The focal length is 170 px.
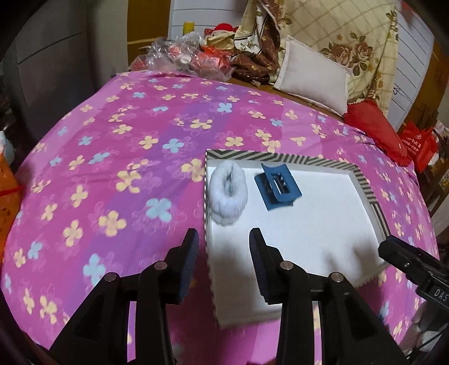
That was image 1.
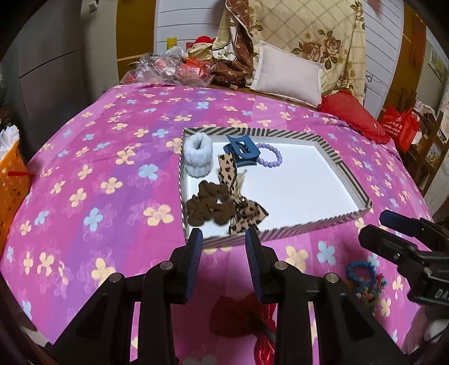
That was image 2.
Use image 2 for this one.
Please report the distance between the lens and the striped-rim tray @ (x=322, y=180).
0.315m, roughly.
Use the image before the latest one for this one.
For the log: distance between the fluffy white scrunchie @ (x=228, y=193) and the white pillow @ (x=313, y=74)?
Estimated: 0.825m.
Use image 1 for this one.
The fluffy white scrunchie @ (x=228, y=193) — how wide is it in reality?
My estimate is 0.045m.
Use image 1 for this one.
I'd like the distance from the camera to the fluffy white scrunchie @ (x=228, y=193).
Estimated at 0.192m.
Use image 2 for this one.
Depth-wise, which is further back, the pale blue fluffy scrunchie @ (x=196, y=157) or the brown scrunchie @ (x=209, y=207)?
I think the pale blue fluffy scrunchie.
